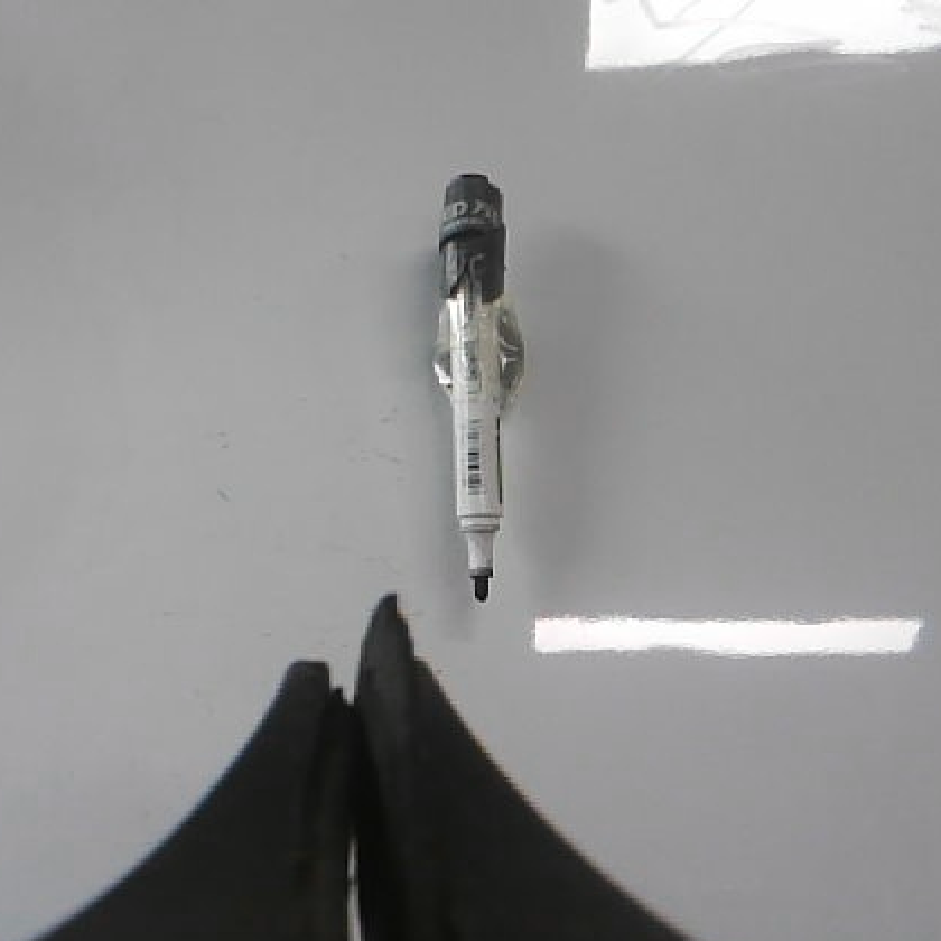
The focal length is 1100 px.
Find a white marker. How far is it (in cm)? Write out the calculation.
Pixel: (478, 337)
Edge pixels: (479, 175), (479, 599)
Size in the image = 599 - 175 = 424 px
True size ≈ 13.0 cm
Depth = focal length * true size / size in the image = 1100 * 13.0 / 424 = 33.7 cm
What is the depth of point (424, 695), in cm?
11.0
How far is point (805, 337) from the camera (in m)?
0.37
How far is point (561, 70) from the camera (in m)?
0.39
